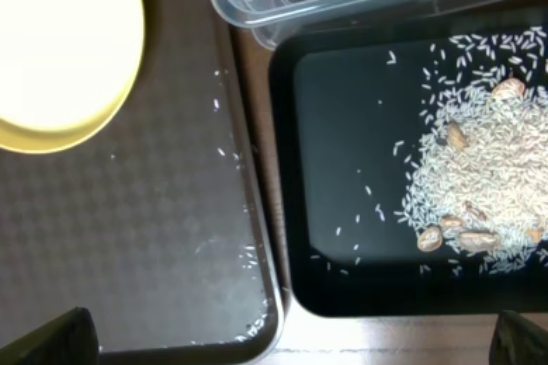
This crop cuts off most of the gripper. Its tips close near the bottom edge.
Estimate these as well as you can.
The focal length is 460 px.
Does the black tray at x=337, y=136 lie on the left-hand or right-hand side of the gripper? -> right
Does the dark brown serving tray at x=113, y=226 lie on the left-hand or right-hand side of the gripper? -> left
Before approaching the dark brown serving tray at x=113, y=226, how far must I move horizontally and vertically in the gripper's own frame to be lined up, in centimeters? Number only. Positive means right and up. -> [-14.1, -11.1]
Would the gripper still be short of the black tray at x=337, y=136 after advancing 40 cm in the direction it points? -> nope
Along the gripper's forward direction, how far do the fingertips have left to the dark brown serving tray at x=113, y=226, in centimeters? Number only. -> 24.2
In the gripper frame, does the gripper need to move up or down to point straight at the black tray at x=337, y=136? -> down
